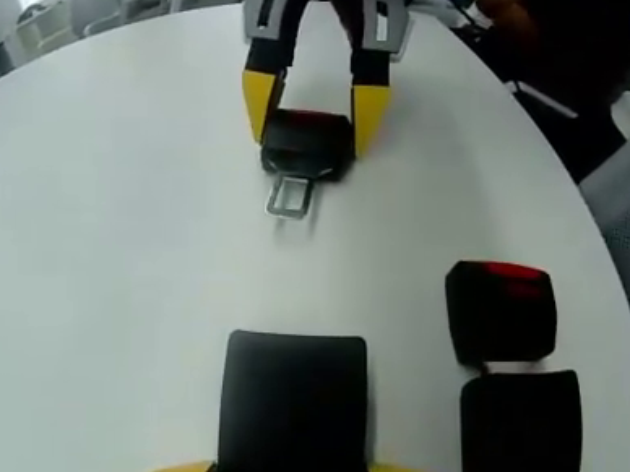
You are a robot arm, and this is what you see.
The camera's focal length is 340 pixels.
the spot at pixel (362, 312) range from camera: 15.6 centimetres
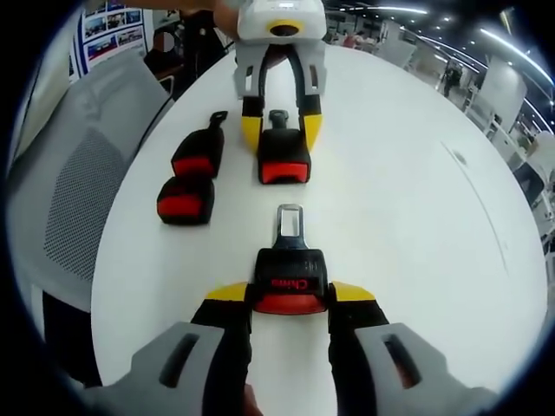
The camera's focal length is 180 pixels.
the spot at pixel (303, 150) range from camera: 18.0 centimetres
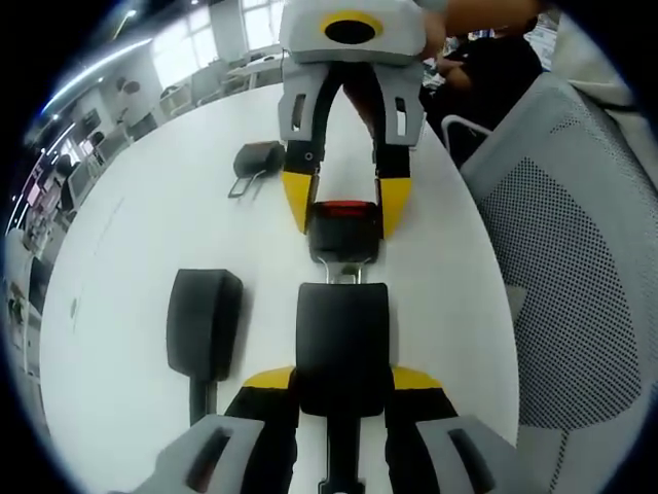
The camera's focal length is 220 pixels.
the spot at pixel (177, 268) range from camera: 16.5 centimetres
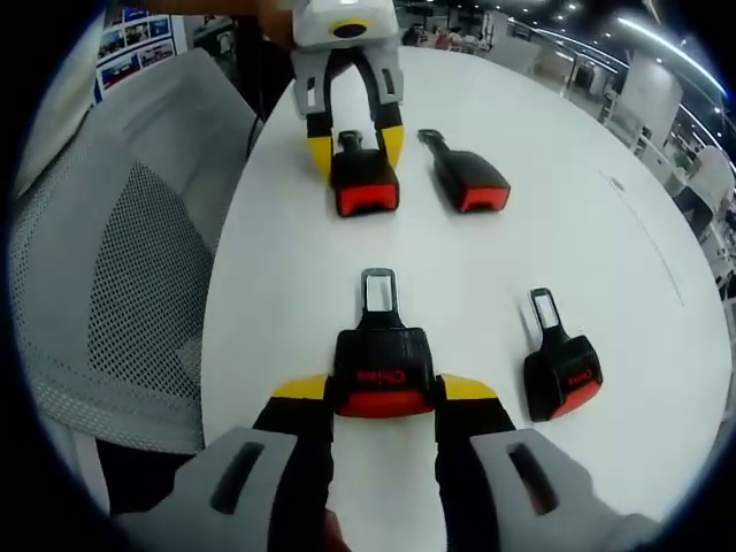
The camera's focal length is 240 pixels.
the spot at pixel (507, 185) range from camera: 17.8 centimetres
